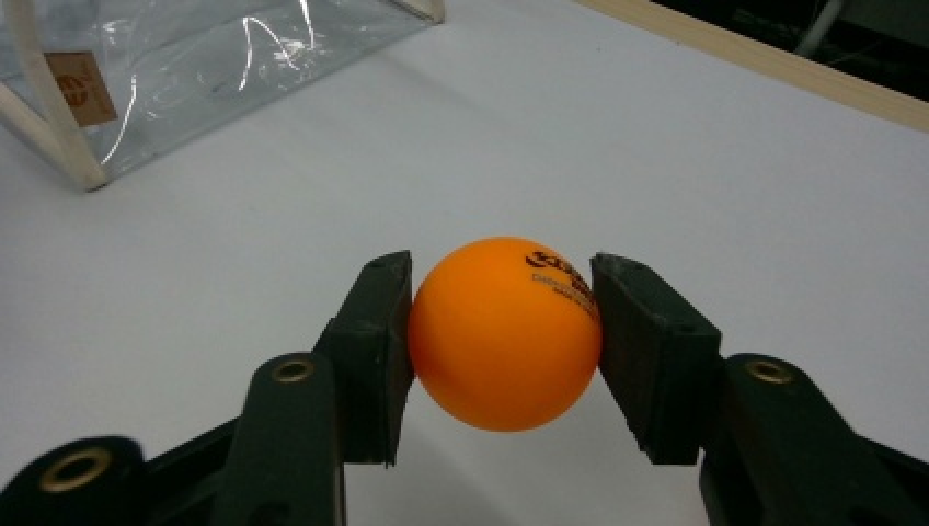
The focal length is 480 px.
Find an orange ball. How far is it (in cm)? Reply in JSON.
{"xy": [505, 332], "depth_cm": 8.1}
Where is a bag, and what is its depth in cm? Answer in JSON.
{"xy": [209, 66], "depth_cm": 29.8}
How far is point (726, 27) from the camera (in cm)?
143.4
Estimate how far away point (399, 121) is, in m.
0.269
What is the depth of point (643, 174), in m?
0.247
